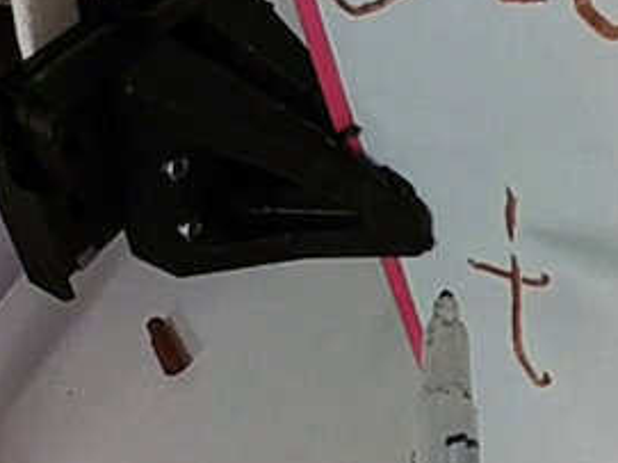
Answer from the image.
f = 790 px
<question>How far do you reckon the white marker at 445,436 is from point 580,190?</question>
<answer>roughly 0.058 m</answer>
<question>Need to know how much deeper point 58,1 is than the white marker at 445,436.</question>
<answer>roughly 0.073 m</answer>
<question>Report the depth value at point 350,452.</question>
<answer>roughly 0.343 m</answer>
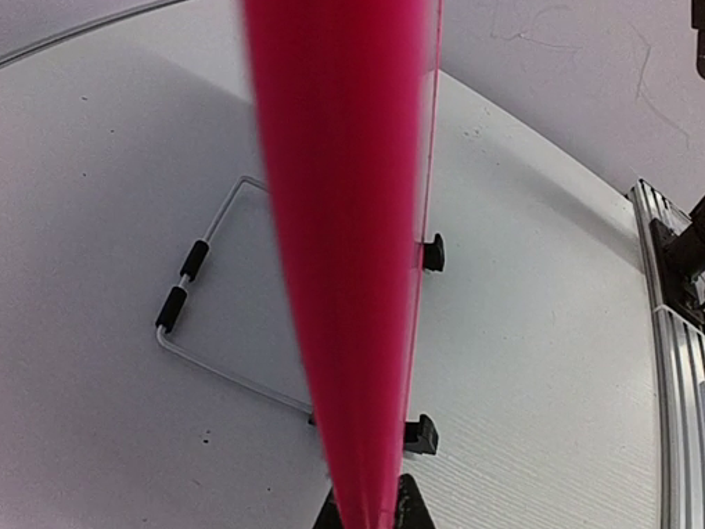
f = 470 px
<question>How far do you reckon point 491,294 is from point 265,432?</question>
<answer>roughly 0.227 m</answer>
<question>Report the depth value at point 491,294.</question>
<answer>roughly 0.386 m</answer>
